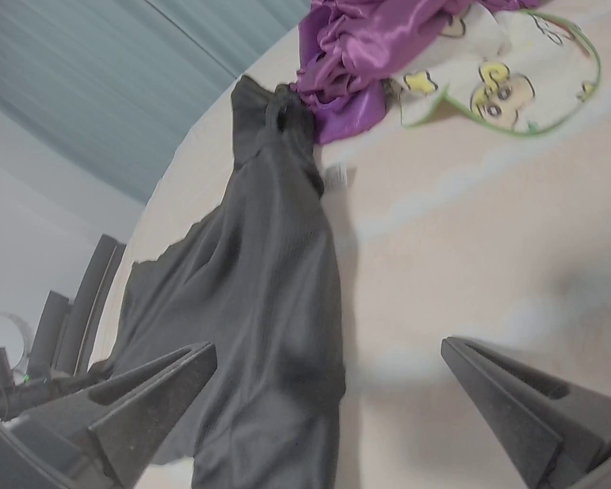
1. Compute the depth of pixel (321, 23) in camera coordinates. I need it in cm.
15.7
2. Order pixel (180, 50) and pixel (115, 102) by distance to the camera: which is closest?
pixel (180, 50)
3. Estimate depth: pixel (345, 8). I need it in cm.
12.7
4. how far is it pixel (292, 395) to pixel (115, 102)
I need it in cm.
213.3
